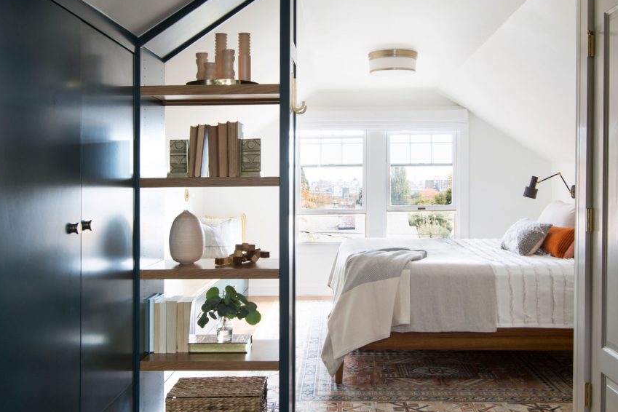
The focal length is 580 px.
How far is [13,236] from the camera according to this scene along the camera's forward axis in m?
1.57

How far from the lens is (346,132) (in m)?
6.91

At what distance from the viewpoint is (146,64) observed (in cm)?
264

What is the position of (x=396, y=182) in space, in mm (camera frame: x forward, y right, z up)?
(6921, 1050, 285)

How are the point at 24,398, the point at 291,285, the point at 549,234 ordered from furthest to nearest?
the point at 549,234, the point at 291,285, the point at 24,398

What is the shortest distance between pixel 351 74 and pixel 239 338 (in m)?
3.80

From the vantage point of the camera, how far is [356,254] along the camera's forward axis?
155 inches

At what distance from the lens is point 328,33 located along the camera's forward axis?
4.17 metres

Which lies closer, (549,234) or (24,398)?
(24,398)

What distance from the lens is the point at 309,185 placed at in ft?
22.9

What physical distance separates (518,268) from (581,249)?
1.28 meters

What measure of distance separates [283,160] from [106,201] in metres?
0.75

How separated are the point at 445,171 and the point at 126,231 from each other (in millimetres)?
5094

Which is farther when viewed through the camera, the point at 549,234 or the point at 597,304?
the point at 549,234

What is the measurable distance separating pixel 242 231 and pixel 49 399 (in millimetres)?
4763

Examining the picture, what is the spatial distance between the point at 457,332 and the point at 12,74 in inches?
118

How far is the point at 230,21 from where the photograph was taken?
3359 millimetres

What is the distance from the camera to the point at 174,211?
485cm

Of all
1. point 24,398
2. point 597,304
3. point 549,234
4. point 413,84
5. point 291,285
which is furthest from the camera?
point 413,84

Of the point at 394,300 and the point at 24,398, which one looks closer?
the point at 24,398

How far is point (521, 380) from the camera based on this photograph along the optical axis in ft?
12.4

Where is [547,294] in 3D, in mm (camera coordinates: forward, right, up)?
(3676, 1516, -563)

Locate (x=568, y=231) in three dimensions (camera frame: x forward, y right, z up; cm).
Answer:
(424, 191, -18)
